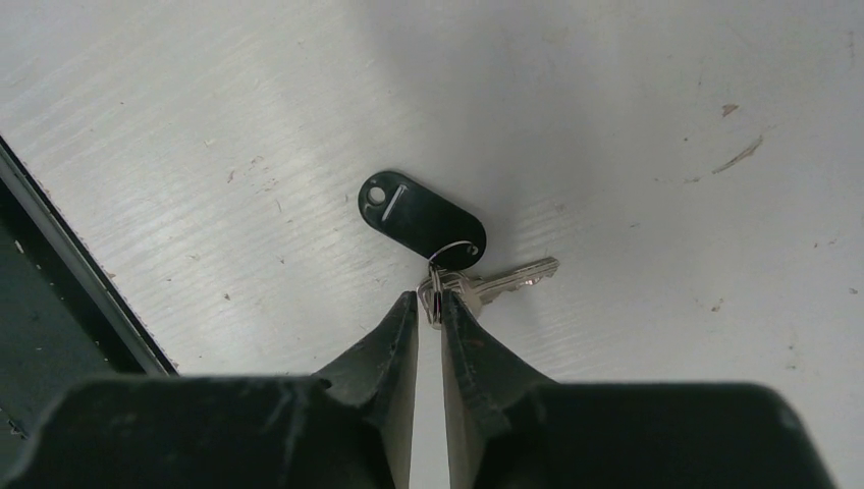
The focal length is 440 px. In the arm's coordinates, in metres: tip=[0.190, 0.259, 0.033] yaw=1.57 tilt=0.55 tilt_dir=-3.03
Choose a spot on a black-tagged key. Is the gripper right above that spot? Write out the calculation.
Black-tagged key: at (406, 211)
Spot straight below the gripper: (431, 283)
Error right in the image ≈ -0.009 m
Error up in the image ≈ 0.027 m
Image right, in the arm's axes = (cos(yaw), sin(yaw)) = (cos(1.57), sin(1.57)) = (0.001, 1.000)
Image up, in the arm's axes = (-sin(yaw), cos(yaw)) = (-1.000, 0.001)
Move = error right × image right + error up × image up = -0.009 × (0.001, 1.000) + 0.027 × (-1.000, 0.001) = (-0.027, -0.009) m
Target = tip + move = (0.190, 0.259) + (-0.027, -0.009) = (0.163, 0.250) m
Distance to move = √((-0.027)² + (-0.009)²) = 0.028 m
Lined up (within 0.02 m)? 0.028 ≥ 0.02, so no
